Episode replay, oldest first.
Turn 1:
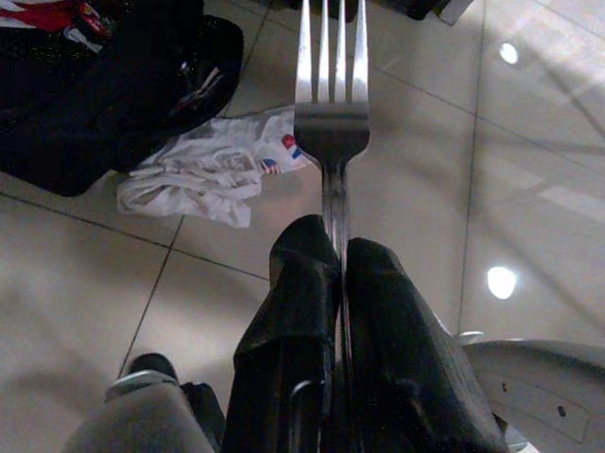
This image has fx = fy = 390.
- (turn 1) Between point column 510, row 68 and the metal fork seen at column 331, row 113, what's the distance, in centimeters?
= 115.2
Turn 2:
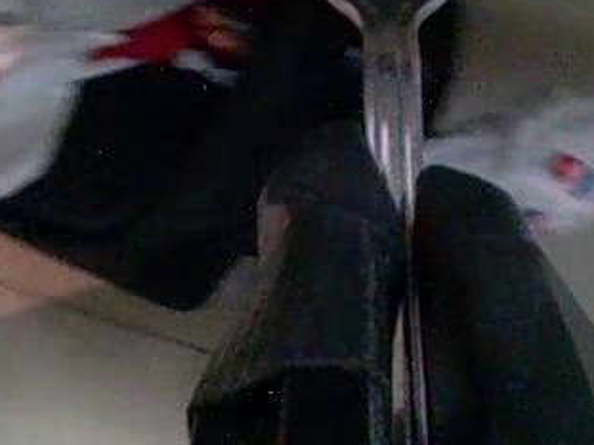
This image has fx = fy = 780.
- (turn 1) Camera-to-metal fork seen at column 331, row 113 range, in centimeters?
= 12.5
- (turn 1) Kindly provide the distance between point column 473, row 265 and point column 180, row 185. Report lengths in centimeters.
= 63.1
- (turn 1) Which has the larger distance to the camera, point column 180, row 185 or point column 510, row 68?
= point column 510, row 68
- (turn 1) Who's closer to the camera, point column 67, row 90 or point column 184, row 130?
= point column 67, row 90
